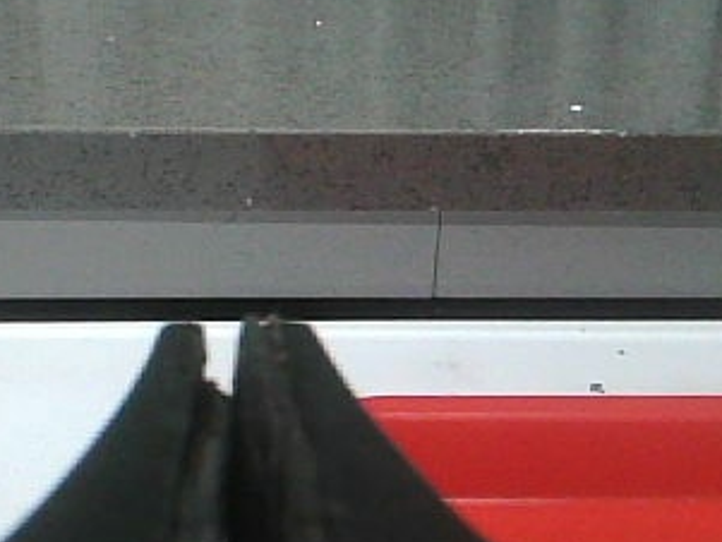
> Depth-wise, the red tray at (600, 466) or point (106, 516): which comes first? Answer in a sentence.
Weighing the red tray at (600, 466) against point (106, 516) for camera distance, the nearer is point (106, 516).
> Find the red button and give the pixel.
I don't see the red button anywhere in the frame.
